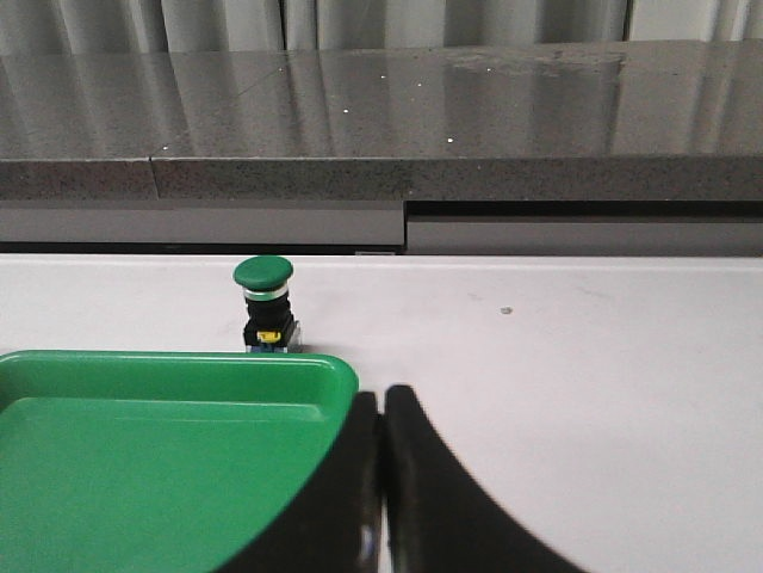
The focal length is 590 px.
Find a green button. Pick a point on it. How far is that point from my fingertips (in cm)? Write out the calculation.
Where the fingertips would meet: pixel (392, 434), depth: about 11.7 cm
Green button: pixel (260, 273), depth: about 37.6 cm
Forward = object depth - fingertip depth = 37.6 - 11.7 = 25.9 cm
Right of the fingertips: about -7.8 cm
Down from the fingertips: about -3.1 cm
Total distance = sqrt(forward^2 + right^2 + down^2) = sqrt(25.9^2 + (-7.8)^2 + (-3.1)^2) = 27.2 cm
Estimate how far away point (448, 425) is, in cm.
35.9
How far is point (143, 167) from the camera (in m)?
0.524
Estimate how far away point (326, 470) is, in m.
0.083
